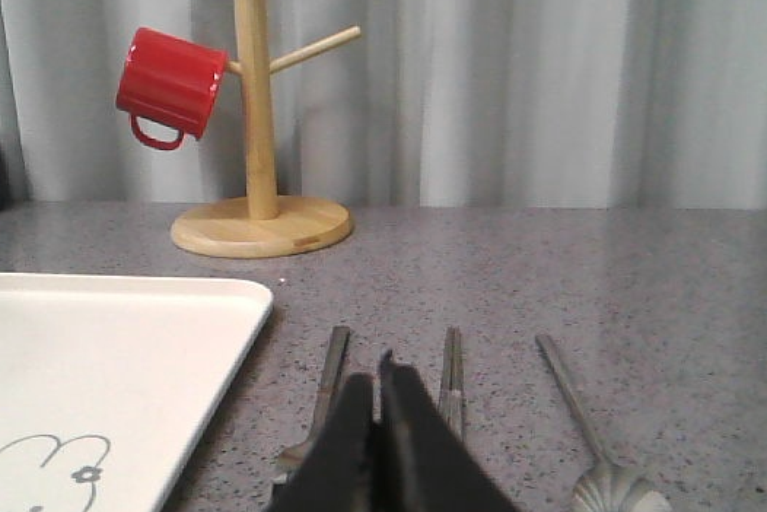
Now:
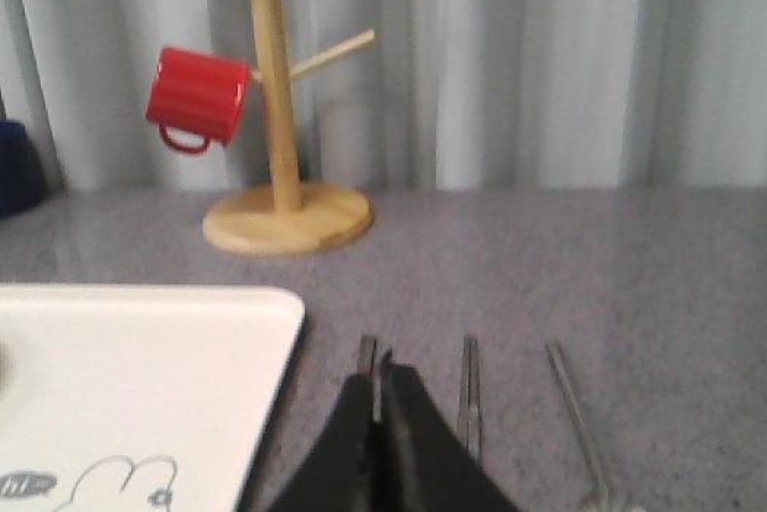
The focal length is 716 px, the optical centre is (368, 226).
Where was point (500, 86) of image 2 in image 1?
[487, 99]
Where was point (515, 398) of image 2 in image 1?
[502, 386]
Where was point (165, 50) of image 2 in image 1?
[139, 30]
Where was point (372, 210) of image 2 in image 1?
[351, 220]
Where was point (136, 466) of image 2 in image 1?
[63, 443]
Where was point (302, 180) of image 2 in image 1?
[280, 192]
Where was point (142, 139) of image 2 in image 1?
[113, 149]
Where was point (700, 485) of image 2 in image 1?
[716, 471]
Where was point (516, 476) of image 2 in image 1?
[504, 459]
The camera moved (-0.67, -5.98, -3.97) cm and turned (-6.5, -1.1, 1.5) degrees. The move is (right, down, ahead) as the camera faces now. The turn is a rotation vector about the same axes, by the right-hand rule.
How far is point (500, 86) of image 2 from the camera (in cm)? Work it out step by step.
In image 1: (487, 99)
Lens distortion: small
Corrected for the turn = (487, 99) rotated by (6.5, 1.1, -1.5) degrees = (500, 9)
Parallax in y = 9 - 86 = -77 px
Pixels from centre = 9 - 226 = -217 px
Depth = (focal length * move down - pixels from centre * move ahead) / parallax = (716 * (-5.98) - (-217) * (-3.97)) / (-77) = (-4281.68 - 861.49) / (-77) = -5143.17 / (-77) = 66.8 cm
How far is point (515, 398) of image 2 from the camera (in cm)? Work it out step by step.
In image 1: (502, 386)
Lens distortion: small
Corrected for the turn = (502, 386) rotated by (6.5, 1.1, -1.5) degrees = (517, 299)
Parallax in y = 299 - 398 = -99 px
Pixels from centre = 299 - 226 = 73 px
Depth = (focal length * move down - pixels from centre * move ahead) / parallax = (716 * (-5.98) - 73 * (-3.97)) / (-99) = (-4281.68 - (-289.81)) / (-99) = -3991.87 / (-99) = 40.3 cm
